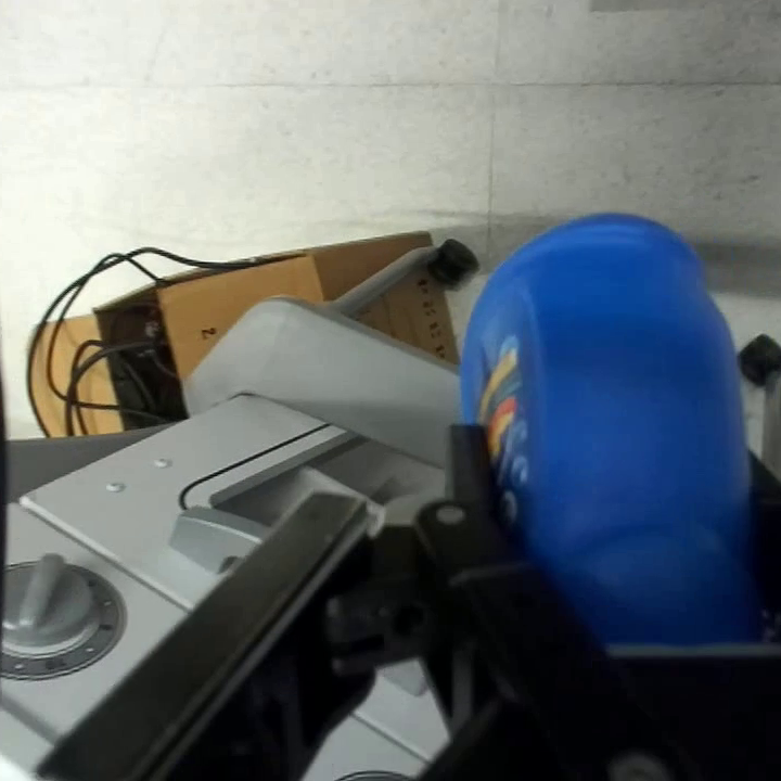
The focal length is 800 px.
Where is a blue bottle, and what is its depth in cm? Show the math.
Position in the image: (600, 365)
Opposite edges: (489, 448), (742, 420)
Apparent size = √((742 - 489)² + (448 - 420)²) = 255 px
True size ≈ 4.6 cm
Depth = focal length · true size / apparent size = 800 · 4.6 / 255 = 14.4 cm
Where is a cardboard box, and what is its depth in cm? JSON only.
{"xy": [200, 302], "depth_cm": 80.5}
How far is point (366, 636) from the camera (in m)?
0.115
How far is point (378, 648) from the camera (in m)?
0.117
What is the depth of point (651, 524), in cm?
12.9
